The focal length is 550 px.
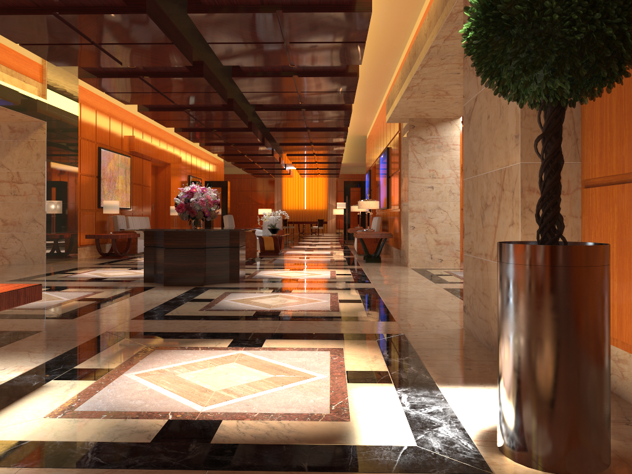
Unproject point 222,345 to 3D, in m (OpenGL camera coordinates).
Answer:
(-0.65, -0.90, -3.78)

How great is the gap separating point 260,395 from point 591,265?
1.64m

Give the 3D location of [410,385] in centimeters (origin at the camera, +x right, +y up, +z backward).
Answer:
(50, -90, -288)

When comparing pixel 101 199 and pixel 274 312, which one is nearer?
pixel 274 312

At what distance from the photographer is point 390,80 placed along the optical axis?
42.6ft

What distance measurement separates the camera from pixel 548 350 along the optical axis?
1889 millimetres

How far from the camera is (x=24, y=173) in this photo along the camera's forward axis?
34.6ft

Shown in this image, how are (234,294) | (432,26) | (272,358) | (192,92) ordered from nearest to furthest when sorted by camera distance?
(272,358) → (432,26) → (234,294) → (192,92)

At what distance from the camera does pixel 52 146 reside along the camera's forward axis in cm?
1074

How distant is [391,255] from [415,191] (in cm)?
309

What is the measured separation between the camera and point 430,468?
1.91 meters

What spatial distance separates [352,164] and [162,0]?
25.1m

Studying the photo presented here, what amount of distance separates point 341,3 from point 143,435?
541cm

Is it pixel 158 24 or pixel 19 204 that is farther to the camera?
pixel 19 204

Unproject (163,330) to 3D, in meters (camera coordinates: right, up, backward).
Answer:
(-1.19, -0.90, -4.28)

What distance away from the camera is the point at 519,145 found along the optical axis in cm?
310

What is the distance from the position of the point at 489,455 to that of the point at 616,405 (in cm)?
94

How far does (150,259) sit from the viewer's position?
749 cm

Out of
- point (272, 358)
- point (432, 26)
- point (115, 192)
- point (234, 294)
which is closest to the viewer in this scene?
point (272, 358)

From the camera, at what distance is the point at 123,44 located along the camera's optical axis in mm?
7563

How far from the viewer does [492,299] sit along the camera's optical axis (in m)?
3.62

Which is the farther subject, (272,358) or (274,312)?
(274,312)

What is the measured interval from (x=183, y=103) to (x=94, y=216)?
367cm
